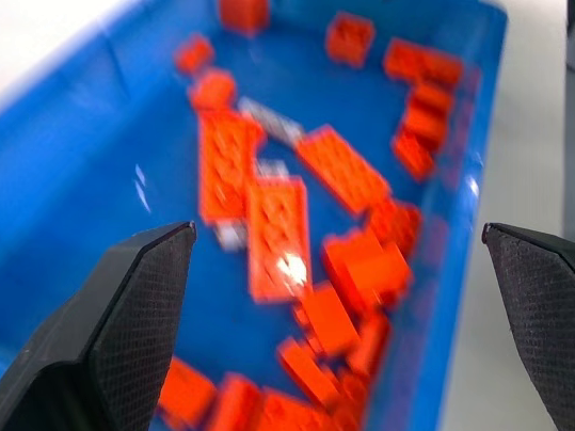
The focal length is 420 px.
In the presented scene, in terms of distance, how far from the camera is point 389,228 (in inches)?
9.41

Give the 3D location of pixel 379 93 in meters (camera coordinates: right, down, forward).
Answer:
(0.070, -0.094, 0.317)

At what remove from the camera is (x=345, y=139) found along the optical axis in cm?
28.7

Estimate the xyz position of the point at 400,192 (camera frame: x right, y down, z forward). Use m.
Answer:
(0.072, -0.015, 0.266)

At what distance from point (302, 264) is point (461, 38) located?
0.780 ft

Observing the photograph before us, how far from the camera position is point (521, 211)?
0.274m

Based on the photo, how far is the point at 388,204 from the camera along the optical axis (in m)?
0.250

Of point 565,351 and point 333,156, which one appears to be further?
point 333,156

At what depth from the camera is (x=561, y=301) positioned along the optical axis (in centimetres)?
7.1

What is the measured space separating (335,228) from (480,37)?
0.200m

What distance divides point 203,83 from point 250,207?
116 millimetres

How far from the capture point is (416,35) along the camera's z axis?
0.333 m

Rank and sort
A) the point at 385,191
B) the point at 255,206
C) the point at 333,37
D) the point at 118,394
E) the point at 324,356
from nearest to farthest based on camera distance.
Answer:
1. the point at 118,394
2. the point at 324,356
3. the point at 255,206
4. the point at 385,191
5. the point at 333,37

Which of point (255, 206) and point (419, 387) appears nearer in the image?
point (419, 387)

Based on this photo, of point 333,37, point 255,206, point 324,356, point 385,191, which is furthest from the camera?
point 333,37

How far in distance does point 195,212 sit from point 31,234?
8.8cm

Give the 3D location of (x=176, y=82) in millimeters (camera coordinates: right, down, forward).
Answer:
(-81, -97, 304)

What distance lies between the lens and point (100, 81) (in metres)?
0.248

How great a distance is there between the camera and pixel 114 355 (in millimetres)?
62

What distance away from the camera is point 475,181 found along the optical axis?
0.682 feet

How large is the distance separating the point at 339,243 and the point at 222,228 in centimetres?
6.5

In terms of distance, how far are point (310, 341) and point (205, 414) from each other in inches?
2.20
